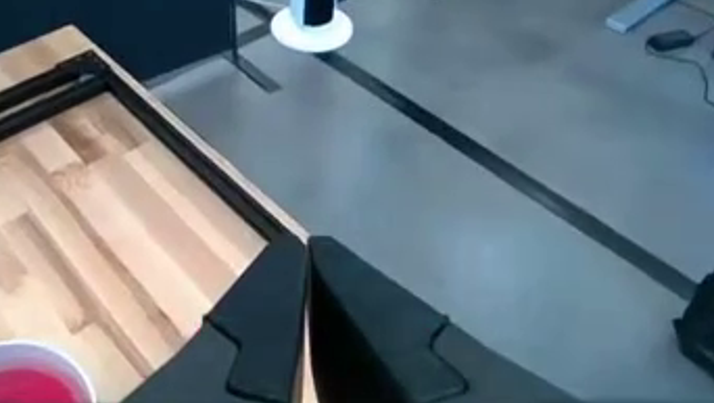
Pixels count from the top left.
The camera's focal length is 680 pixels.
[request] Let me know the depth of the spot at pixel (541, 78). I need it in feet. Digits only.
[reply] 7.7
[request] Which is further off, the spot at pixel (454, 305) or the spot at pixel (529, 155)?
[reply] spot at pixel (529, 155)
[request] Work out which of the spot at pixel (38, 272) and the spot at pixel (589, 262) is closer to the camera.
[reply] spot at pixel (38, 272)
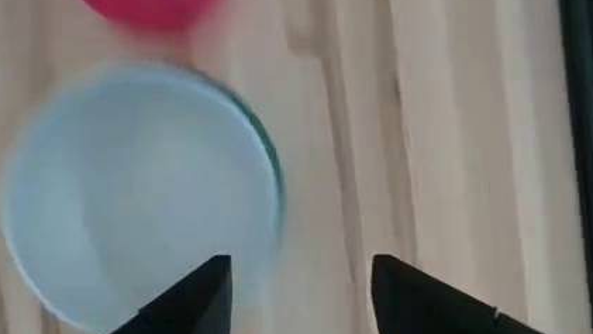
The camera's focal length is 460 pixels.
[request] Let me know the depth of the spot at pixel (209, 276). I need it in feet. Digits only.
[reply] 0.3
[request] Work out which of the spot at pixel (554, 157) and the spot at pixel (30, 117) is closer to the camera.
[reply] spot at pixel (30, 117)
